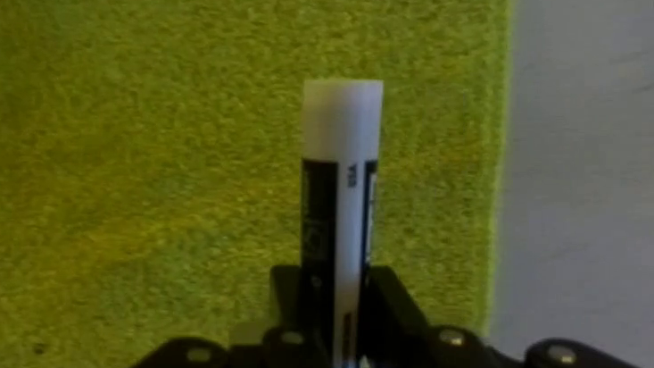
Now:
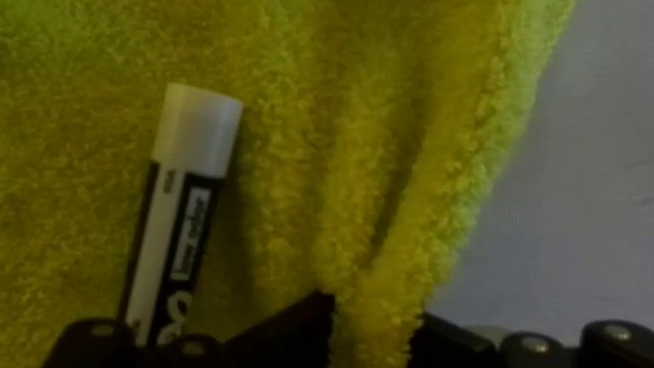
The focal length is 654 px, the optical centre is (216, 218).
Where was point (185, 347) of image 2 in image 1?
on the gripper
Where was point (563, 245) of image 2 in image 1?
[572, 124]
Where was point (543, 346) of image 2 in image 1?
on the gripper
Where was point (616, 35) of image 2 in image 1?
out of view
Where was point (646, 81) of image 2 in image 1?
out of view
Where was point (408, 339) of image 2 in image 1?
on the gripper
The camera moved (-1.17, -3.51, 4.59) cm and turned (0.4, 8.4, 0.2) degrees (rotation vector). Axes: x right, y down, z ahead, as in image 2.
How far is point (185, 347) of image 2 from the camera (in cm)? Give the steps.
In image 1: it moves with the camera, so can't triangulate
Depth ≈ 11.9 cm
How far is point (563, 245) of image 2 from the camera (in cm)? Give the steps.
In image 1: (572, 124)
Lens distortion: small
Corrected for the turn = (572, 124) rotated by (-0.4, -8.4, -0.2) degrees = (456, 134)
Parallax in y = 134 - 245 = -111 px
Pixels from centre = 134 - 218 = -84 px
Depth = (focal length × move down - pixels from centre × move ahead) / parallax = (654 × (-3.51) - (-84) × 4.59) / (-111) = (-2295.54 - (-385.56)) / (-111) = -1909.98 / (-111) = 17.2 cm
